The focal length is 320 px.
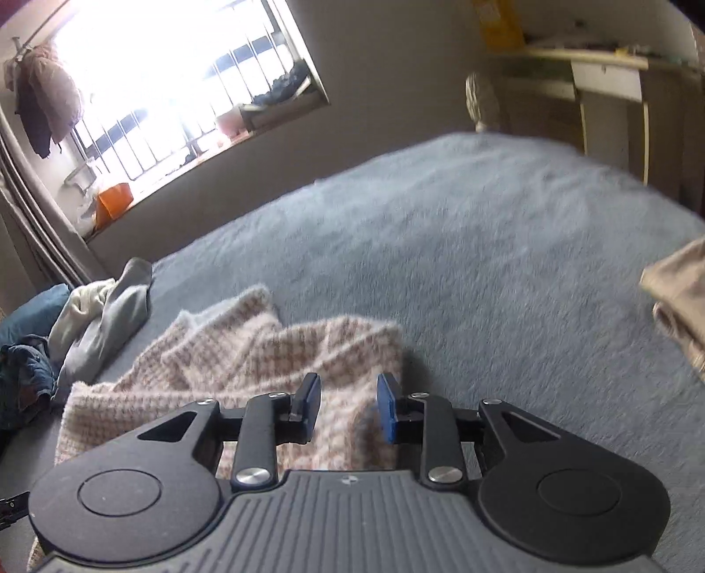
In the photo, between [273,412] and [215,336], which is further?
[215,336]

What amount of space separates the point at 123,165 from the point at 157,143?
0.306 metres

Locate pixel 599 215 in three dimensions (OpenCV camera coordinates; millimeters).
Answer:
(304, -106, 305)

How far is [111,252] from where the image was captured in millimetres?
1361

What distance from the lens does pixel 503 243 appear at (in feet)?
1.078

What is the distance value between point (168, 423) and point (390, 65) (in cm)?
141.3

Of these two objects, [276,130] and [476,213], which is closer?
[476,213]

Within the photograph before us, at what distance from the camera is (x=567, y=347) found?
0.210 metres

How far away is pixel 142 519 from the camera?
1.52 inches

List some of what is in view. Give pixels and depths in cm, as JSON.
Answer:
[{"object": "sweater", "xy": [247, 353], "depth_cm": 30.4}]

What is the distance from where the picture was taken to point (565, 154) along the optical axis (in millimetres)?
457

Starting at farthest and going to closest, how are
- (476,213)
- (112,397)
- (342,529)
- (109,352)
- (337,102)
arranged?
(337,102)
(109,352)
(476,213)
(112,397)
(342,529)

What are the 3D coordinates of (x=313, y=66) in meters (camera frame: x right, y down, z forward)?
(-0.153, -0.990, 1.116)

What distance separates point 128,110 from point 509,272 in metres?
2.366

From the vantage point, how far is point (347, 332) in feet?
0.897

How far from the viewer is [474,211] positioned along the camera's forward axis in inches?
15.53

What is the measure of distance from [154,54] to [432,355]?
2317 mm

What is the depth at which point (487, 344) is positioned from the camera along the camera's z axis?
24.3 cm
